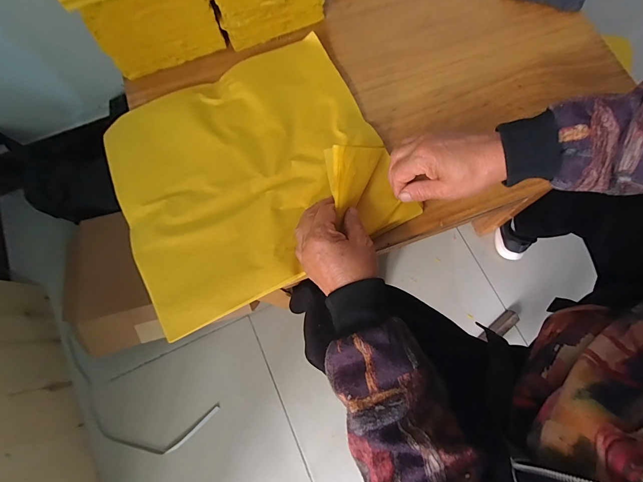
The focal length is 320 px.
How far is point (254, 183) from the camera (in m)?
0.343
